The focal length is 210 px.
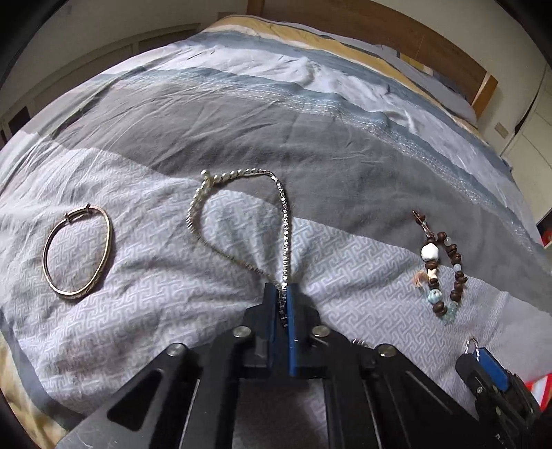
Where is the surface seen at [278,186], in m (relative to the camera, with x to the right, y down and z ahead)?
(-0.001, -0.034, 0.145)

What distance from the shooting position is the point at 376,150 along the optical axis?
0.204 meters

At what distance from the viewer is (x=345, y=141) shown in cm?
19.6

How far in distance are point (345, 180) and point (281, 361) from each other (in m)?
0.137

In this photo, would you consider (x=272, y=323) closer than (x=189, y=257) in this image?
Yes

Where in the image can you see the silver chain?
[284,221]

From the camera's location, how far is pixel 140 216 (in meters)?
0.114

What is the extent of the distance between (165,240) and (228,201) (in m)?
0.047

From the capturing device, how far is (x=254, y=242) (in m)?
0.119

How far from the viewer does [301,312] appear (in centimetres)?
9.2

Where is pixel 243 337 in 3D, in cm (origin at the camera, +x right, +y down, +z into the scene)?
(-1.4, 3.9, 7.3)

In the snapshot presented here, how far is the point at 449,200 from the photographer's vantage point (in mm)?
197

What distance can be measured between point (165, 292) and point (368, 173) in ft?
0.588

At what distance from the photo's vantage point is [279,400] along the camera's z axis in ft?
0.256

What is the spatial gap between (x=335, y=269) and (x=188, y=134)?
0.163m

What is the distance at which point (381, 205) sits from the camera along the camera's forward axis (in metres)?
0.155

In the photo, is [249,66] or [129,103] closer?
[129,103]

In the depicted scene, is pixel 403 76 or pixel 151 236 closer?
pixel 151 236
